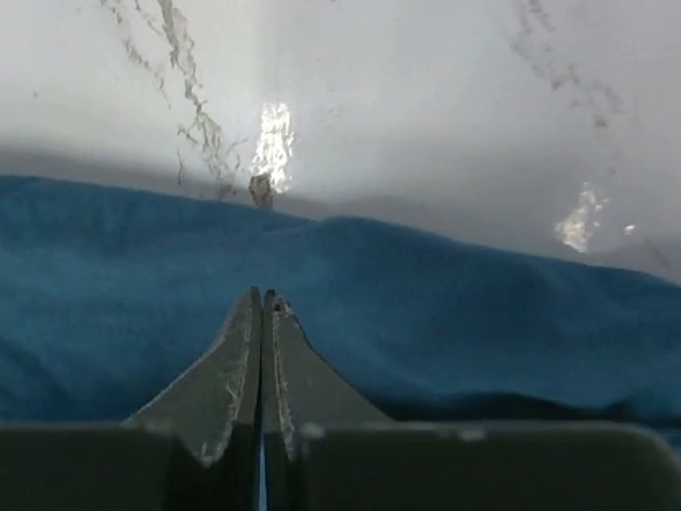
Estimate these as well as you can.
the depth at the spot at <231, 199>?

7.7 inches

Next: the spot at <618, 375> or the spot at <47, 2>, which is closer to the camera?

the spot at <618, 375>

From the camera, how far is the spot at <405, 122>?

6.9 inches

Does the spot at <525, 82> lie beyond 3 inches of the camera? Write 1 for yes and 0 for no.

1

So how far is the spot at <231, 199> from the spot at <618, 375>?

4.5 inches

